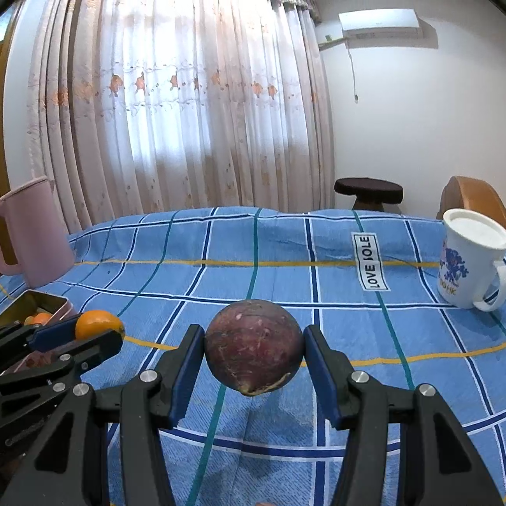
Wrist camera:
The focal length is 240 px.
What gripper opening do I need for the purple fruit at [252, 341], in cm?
approximately 4.6 cm

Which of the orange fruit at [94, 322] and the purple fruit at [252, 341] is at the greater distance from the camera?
the orange fruit

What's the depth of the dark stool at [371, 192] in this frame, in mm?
approximately 1644 mm

